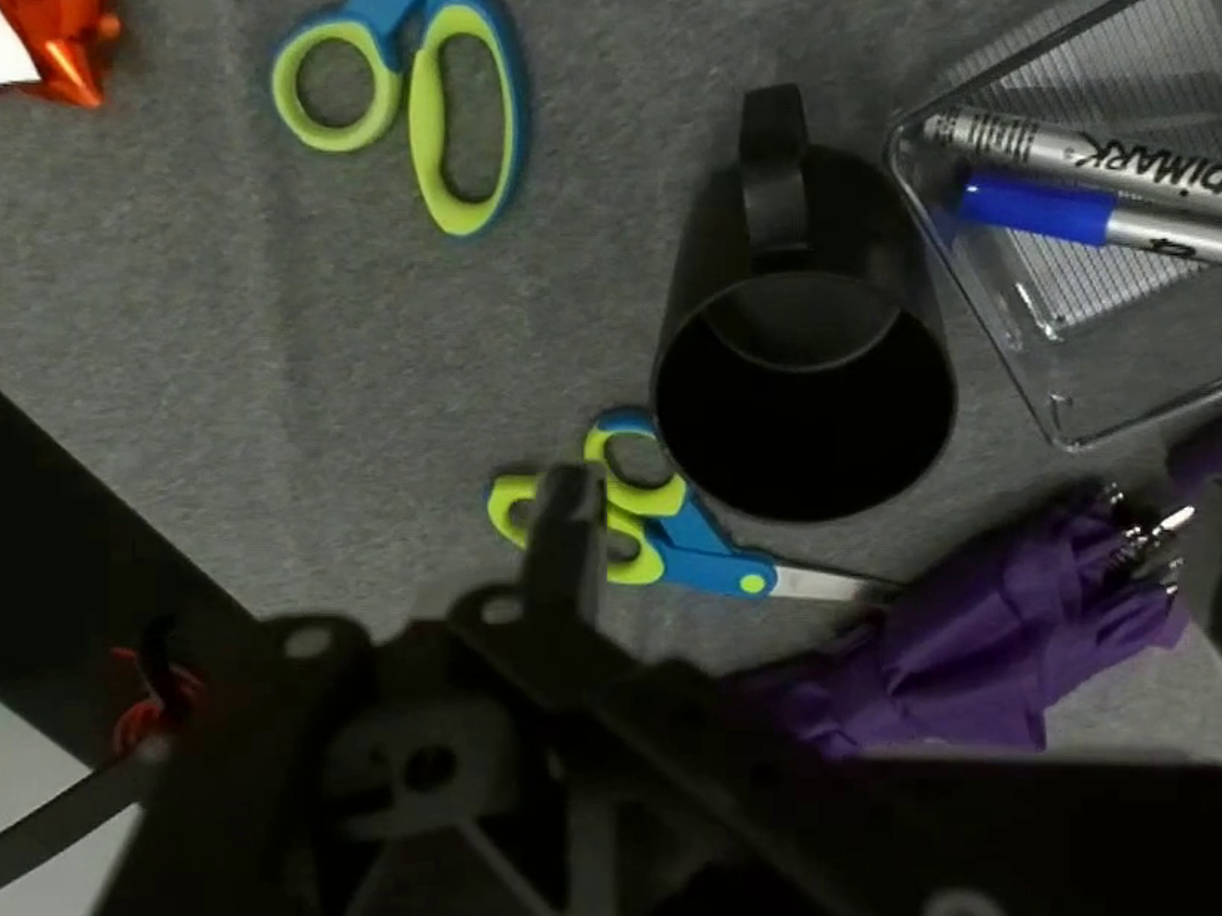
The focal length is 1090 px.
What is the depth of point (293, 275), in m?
0.401
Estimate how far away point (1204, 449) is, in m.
0.396
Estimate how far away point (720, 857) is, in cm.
8.0
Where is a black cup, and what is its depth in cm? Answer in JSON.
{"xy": [804, 373], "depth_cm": 36.2}
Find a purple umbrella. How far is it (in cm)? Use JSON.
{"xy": [1016, 621], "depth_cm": 41.4}
